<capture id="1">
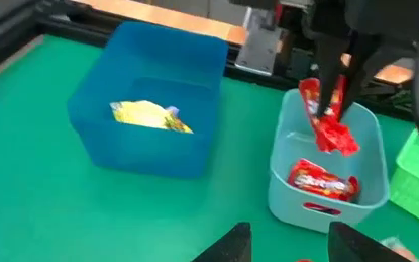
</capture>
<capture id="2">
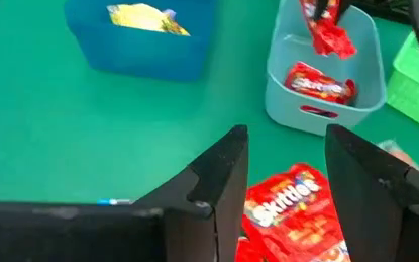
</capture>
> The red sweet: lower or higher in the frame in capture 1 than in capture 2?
lower
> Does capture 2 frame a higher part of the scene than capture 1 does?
no
